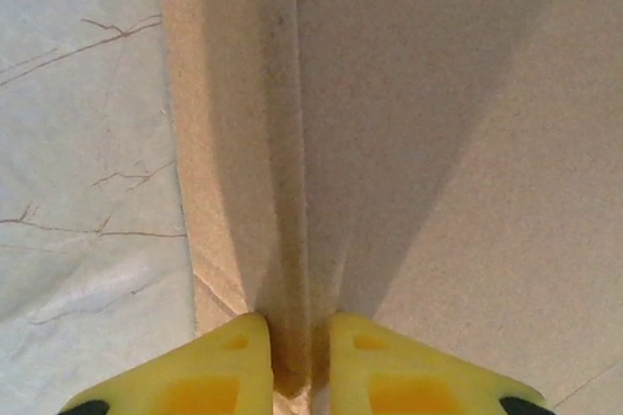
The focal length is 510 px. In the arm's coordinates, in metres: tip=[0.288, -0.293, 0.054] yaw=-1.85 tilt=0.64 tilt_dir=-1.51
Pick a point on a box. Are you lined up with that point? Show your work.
Box: pixel (473, 99)
Where the gripper would land, going straight down: (301, 345)
Offset right in the picture ≈ 0.041 m
Offset up in the picture ≈ 0.041 m
Picture right, in the arm's axes = (cos(yaw), sin(yaw)) = (cos(-1.85), sin(-1.85)) = (-0.276, -0.961)
Picture up, in the arm's axes = (-sin(yaw), cos(yaw)) = (0.961, -0.276)
Move = offset right × picture right + offset up × picture up = 0.041 × (-0.276, -0.961) + 0.041 × (0.961, -0.276) = (0.028, -0.051) m
Target = tip + move = (0.288, -0.293) + (0.028, -0.051) = (0.316, -0.344) m
Distance to move = √(0.028² + (-0.051)²) = 0.058 m
Lined up (within 0.02 m)? 0.058 ≥ 0.02, so no
